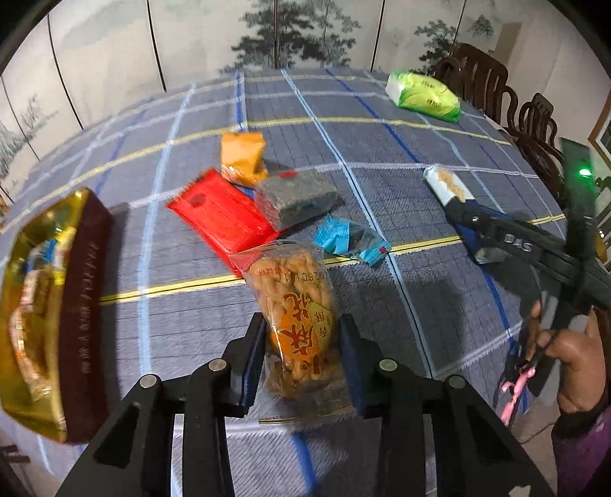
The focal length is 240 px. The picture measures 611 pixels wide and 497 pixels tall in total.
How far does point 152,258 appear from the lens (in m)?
0.18

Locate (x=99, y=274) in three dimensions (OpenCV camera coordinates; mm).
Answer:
(-192, 21, 159)

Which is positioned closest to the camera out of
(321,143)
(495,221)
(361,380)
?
(361,380)

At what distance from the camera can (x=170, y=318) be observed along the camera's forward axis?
0.15 m

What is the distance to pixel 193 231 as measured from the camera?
0.19m

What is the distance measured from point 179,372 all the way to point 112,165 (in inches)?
12.43

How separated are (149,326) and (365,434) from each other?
6.90 inches

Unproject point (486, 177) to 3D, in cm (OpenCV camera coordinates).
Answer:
(27.6, -11.2, 27.3)

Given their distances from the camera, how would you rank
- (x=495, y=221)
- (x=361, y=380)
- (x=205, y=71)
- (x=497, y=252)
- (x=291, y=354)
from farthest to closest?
(x=205, y=71)
(x=497, y=252)
(x=495, y=221)
(x=291, y=354)
(x=361, y=380)

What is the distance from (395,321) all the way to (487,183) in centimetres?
27.4

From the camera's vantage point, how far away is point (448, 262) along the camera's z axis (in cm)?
19.1

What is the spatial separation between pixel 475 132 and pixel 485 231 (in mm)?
386

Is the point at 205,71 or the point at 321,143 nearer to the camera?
the point at 321,143

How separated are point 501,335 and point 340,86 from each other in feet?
1.55

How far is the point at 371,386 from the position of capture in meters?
0.07

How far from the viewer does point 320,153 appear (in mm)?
257

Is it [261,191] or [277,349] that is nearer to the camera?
[277,349]

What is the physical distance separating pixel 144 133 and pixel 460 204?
449mm

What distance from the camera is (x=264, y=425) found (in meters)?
0.12

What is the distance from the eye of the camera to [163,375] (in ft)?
0.43

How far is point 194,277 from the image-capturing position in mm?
172

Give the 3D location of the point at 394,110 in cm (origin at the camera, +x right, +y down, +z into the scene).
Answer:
(15.5, -24.4, 34.6)

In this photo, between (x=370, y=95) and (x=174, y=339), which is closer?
(x=174, y=339)
